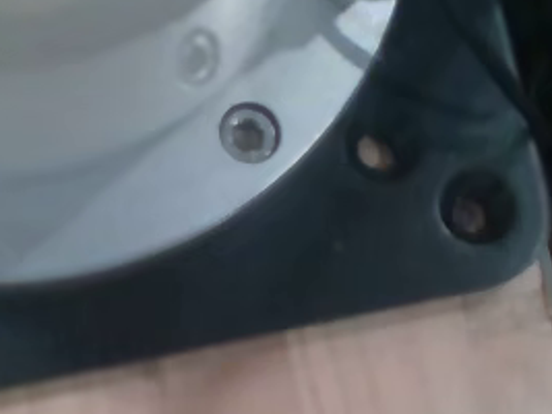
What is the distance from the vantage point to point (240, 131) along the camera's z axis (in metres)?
0.175

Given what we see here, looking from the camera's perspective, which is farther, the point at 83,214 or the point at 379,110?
the point at 379,110

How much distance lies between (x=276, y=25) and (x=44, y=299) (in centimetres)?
5.0

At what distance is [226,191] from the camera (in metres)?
0.173

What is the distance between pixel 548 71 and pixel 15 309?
86 mm

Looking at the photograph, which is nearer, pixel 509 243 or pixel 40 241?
pixel 40 241

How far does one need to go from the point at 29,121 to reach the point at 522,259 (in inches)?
3.00

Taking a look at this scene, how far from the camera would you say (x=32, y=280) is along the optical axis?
0.546 ft

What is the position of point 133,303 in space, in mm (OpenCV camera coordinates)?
(-20, 14, 178)

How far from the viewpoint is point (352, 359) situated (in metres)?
0.185

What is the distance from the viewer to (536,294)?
0.192 metres

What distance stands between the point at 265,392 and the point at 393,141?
0.042 metres

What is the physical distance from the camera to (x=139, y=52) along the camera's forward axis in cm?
14.8

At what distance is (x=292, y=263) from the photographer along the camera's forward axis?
18.2 centimetres

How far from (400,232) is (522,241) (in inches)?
0.73

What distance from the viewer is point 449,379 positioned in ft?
0.613

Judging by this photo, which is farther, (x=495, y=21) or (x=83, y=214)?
(x=495, y=21)

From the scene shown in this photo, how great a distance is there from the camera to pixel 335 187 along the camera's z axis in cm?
18.6

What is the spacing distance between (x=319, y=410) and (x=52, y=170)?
5.2 cm

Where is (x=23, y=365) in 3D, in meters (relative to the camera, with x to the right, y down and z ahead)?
(-0.035, 0.022, 0.174)

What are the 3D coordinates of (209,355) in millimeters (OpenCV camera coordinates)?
(-10, 21, 182)
